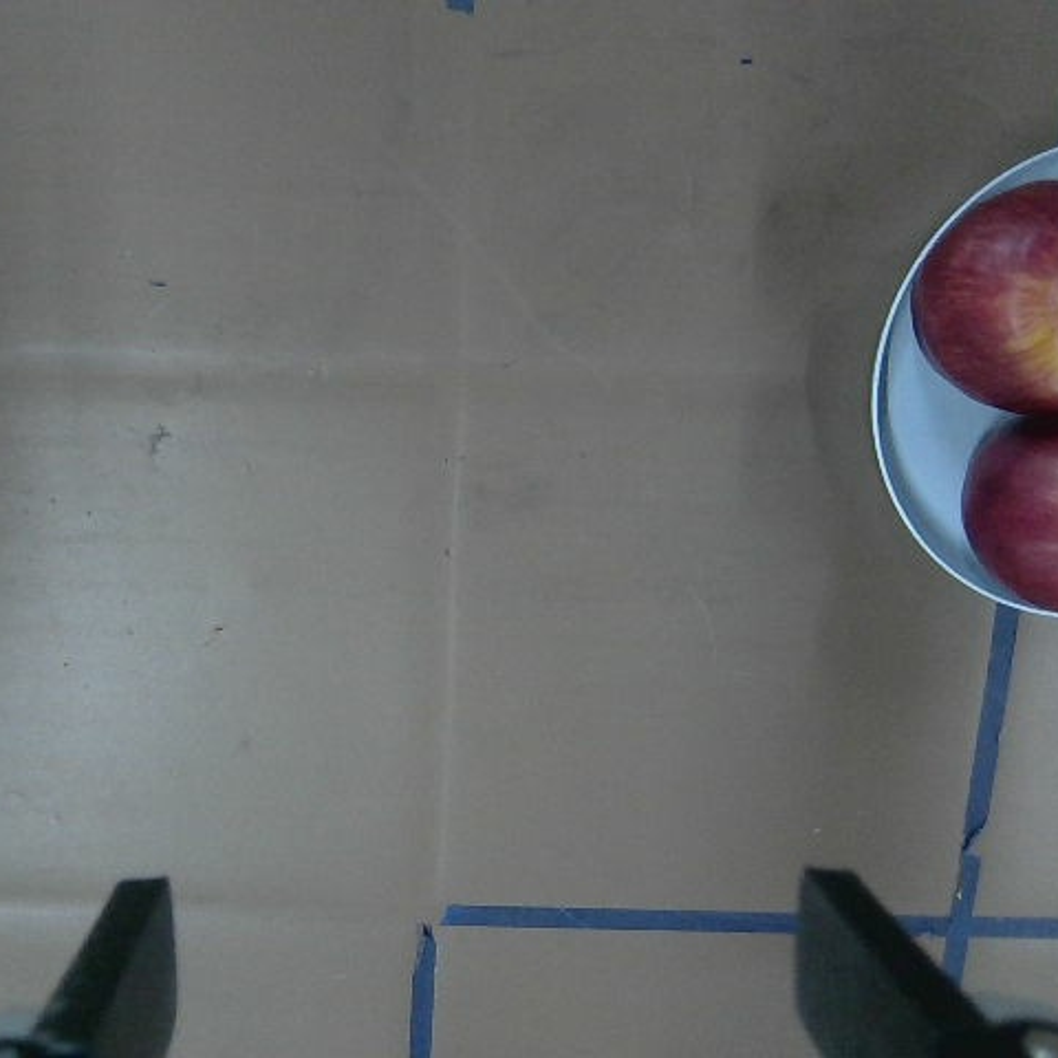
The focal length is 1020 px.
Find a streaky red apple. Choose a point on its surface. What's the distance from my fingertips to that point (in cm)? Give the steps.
Where the fingertips would meet: pixel (479, 901), depth ~ 16.0 cm
Streaky red apple: pixel (1008, 287), depth ~ 32.8 cm
Ahead = object depth - fingertip depth = 32.8 - 16.0 = 16.8 cm
Right of the fingertips ~ 18.3 cm
Down from the fingertips ~ -13.7 cm
Straight-line distance = sqrt(ahead**2 + right**2 + down**2) = sqrt(16.8**2 + 18.3**2 + (-13.7)**2) = 28.4 cm
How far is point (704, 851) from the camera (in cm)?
43.9
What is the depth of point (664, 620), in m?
0.419
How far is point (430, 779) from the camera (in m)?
0.433
